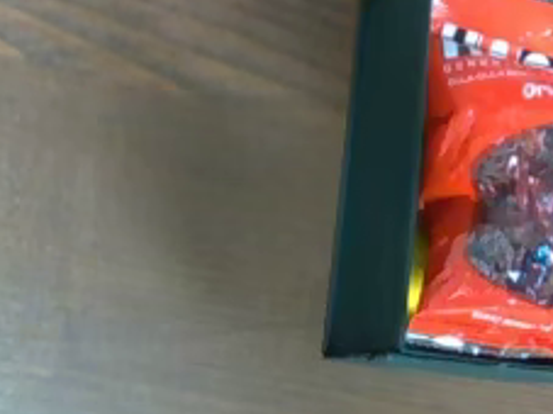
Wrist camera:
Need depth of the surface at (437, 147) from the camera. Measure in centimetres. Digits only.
31.2

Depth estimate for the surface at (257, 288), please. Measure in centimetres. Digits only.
35.9

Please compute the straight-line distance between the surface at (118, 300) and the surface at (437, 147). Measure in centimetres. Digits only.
14.9

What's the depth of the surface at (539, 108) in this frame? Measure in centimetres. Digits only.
31.8

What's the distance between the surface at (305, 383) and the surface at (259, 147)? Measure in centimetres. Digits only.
11.0

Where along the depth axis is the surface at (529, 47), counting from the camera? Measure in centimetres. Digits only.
33.0

